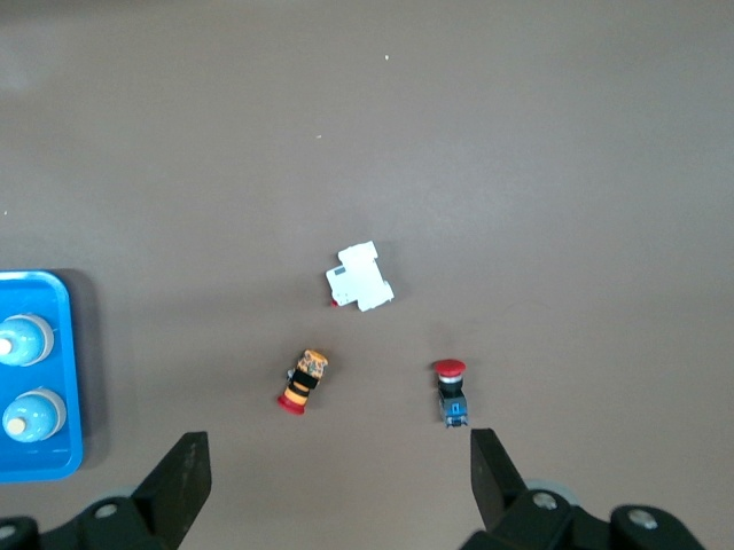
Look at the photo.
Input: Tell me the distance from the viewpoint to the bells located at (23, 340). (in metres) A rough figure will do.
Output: around 0.53 metres
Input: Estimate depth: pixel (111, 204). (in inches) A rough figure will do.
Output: around 22 inches
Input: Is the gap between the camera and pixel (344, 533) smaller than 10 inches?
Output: no
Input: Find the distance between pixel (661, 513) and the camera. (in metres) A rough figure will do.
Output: around 0.10 metres
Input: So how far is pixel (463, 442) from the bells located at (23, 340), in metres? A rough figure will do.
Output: around 0.56 metres
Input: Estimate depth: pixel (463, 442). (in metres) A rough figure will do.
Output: around 0.59 metres
